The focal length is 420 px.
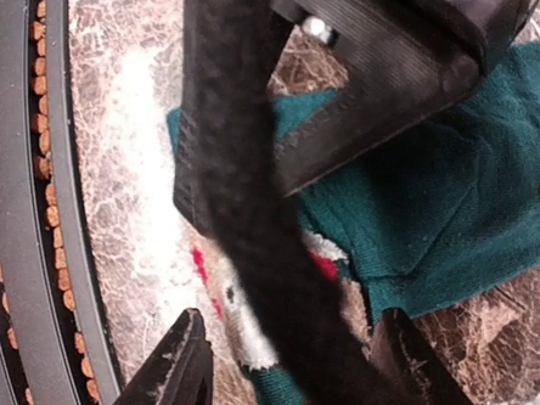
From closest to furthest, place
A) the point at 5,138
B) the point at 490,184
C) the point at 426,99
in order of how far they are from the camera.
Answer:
1. the point at 426,99
2. the point at 490,184
3. the point at 5,138

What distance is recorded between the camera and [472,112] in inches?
4.61

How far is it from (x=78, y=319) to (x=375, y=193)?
0.344 ft

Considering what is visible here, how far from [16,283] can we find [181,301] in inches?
2.51

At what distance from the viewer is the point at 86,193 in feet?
0.432

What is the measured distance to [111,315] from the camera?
0.128 m

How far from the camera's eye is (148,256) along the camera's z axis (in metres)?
0.129

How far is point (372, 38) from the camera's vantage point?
2.39 inches

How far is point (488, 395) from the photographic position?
0.119m

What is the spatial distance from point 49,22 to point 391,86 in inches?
5.57

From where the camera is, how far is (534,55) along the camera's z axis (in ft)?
0.404

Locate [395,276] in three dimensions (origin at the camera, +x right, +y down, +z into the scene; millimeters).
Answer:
(35, 21, 113)

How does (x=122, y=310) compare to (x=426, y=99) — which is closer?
(x=426, y=99)

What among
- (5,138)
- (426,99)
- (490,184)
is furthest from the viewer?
(5,138)

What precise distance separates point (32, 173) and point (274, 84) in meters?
0.092

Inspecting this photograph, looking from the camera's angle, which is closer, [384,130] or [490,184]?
[384,130]

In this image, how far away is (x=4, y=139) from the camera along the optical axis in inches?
5.32

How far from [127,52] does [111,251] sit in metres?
0.069

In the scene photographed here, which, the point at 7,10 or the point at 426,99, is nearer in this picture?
the point at 426,99

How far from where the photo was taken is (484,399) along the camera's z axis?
11.9 centimetres

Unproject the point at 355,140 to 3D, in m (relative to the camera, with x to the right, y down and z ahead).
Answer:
(0.015, -0.011, 0.072)

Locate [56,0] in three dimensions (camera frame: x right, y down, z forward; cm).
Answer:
(-8.7, -8.0, 14.0)

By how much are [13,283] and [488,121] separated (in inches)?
6.71
